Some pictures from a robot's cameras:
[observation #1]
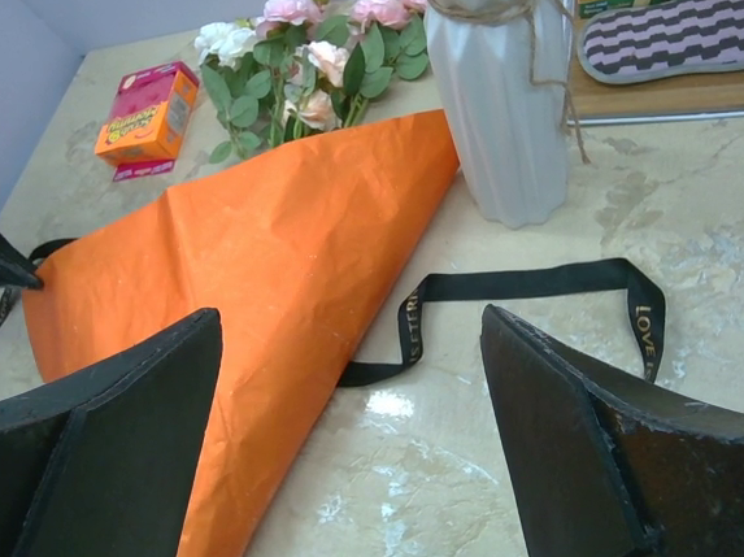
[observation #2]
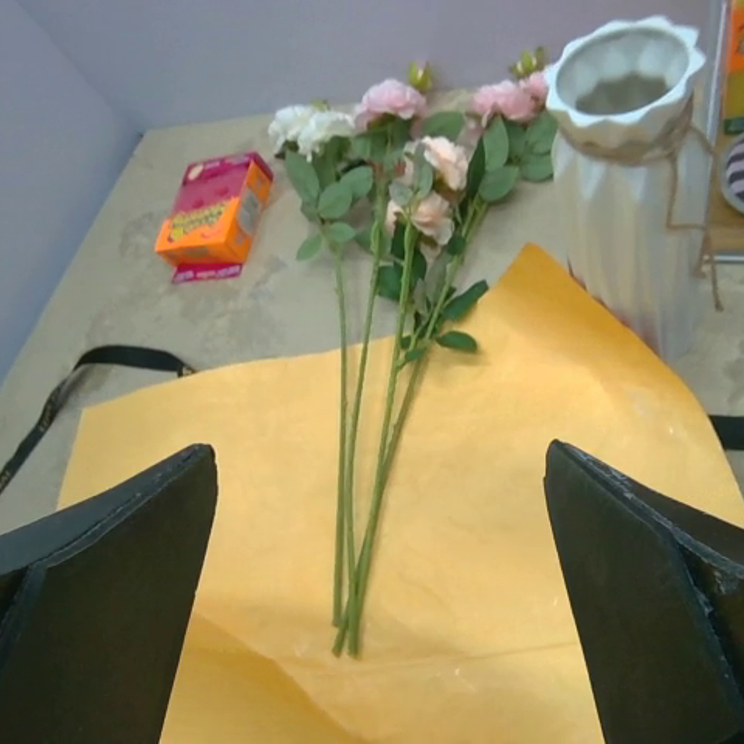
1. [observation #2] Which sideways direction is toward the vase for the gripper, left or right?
Right
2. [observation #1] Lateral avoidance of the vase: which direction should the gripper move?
Left
